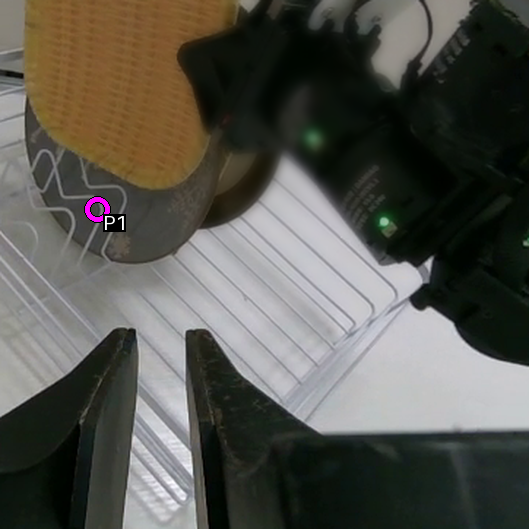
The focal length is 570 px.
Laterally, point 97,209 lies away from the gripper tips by sixty-nine millimetres to the left.
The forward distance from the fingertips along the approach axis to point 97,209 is two hundred ninety millimetres.
